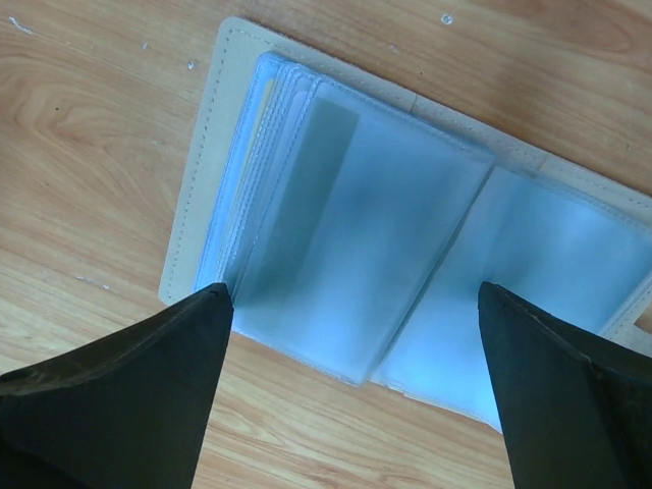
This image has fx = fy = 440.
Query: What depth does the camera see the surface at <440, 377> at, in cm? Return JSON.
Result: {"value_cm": 16.2}
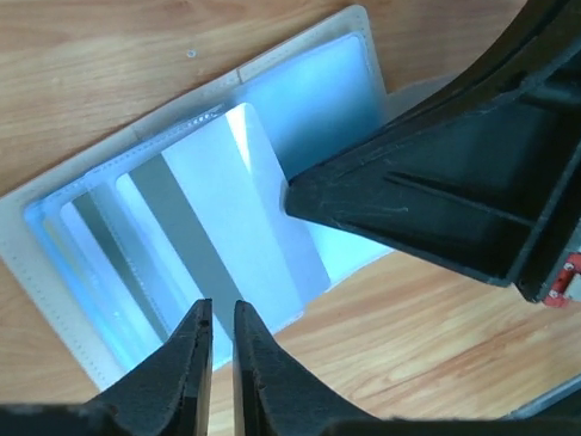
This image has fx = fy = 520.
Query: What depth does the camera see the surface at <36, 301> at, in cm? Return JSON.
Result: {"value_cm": 16.9}
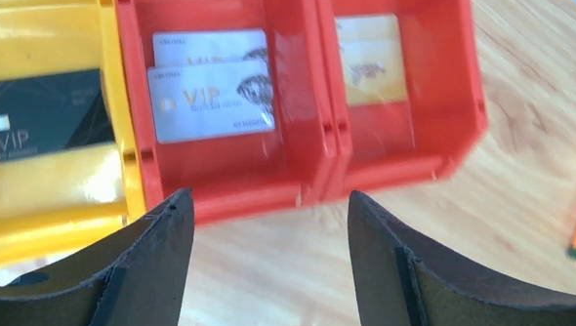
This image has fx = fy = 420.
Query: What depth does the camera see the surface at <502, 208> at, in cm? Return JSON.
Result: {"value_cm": 41.3}
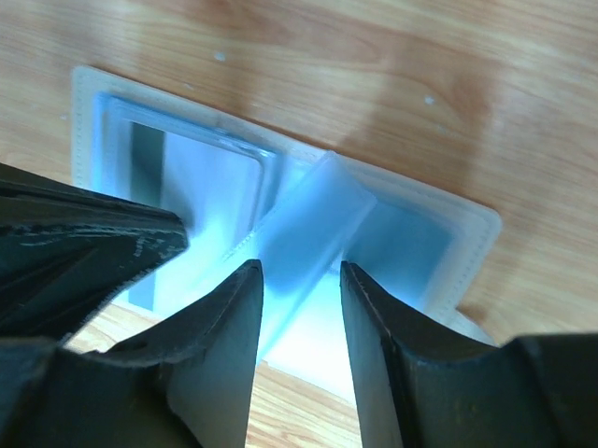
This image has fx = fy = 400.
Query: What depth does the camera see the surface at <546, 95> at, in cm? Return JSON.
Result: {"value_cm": 10.9}
